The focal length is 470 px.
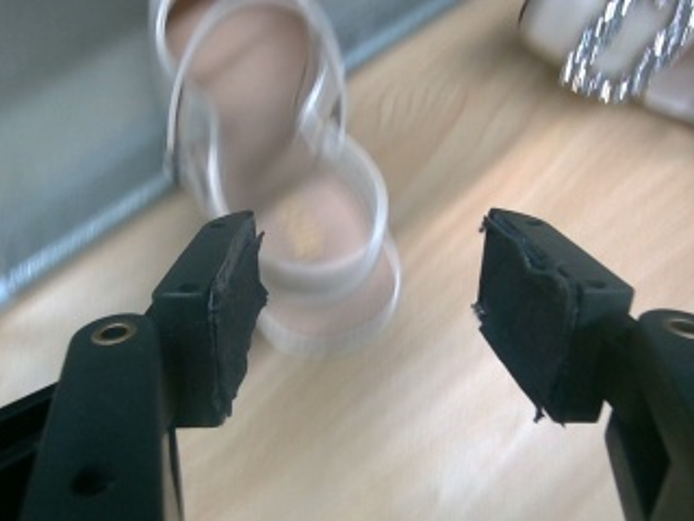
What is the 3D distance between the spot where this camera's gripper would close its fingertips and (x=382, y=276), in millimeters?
117

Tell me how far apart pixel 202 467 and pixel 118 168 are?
0.143 metres

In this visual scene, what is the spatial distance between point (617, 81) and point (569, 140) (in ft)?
0.114

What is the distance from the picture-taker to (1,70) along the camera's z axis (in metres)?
0.238

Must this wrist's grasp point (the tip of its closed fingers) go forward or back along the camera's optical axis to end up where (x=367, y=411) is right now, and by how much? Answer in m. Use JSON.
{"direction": "forward", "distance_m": 0.097}

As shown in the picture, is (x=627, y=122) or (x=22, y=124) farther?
(x=627, y=122)

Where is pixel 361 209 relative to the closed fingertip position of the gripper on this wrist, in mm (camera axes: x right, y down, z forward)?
(4, -20, 124)

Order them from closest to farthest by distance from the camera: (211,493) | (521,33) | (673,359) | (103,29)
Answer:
(673,359) < (211,493) < (521,33) < (103,29)

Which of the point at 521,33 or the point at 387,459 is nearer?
the point at 387,459

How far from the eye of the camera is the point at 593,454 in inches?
8.11

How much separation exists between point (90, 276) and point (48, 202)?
0.136ft

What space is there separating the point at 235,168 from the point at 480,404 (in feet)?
0.527

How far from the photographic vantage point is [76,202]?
217 mm

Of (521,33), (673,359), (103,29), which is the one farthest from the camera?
(103,29)

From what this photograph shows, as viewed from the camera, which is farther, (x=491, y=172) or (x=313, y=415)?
(x=491, y=172)

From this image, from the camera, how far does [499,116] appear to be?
0.252 meters

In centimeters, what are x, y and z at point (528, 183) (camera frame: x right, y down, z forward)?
(9.3, -4.0, 24.2)

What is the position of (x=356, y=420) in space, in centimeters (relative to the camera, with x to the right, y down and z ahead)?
(0.4, 6.9, 20.4)

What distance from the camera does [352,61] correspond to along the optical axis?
25.2 centimetres

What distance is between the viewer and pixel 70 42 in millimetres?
245

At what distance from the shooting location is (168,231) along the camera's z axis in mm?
222

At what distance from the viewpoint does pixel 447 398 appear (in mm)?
209

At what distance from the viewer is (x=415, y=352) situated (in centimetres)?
21.4

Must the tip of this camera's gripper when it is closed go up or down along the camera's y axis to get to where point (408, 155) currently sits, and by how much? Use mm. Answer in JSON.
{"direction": "up", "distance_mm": 49}

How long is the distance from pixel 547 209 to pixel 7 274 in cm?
25.4

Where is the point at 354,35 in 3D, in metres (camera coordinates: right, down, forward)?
(0.004, -0.123, 0.257)
